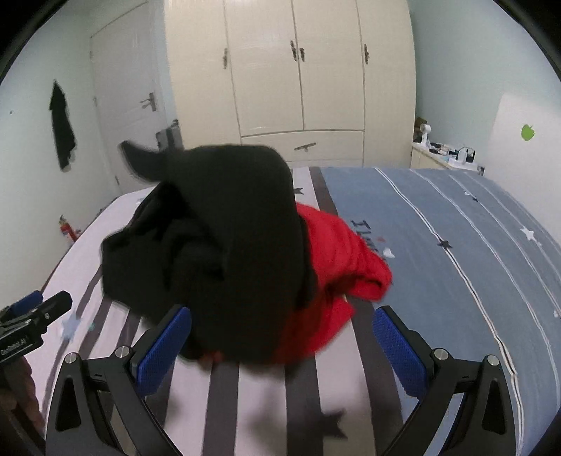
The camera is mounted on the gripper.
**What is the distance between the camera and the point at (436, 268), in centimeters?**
Approximately 36.3 cm.

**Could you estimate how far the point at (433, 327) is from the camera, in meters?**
It's about 0.269 m away.

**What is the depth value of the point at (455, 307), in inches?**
That's 11.3 in.

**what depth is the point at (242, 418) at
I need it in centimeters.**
It's 21.3 cm away.

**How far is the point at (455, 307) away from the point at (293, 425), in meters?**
It's about 0.341 m.

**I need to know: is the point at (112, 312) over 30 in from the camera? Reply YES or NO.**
NO

